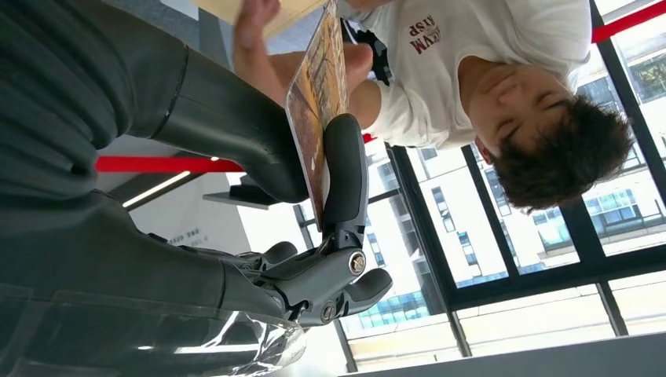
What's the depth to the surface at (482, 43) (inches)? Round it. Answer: approximately 26 inches
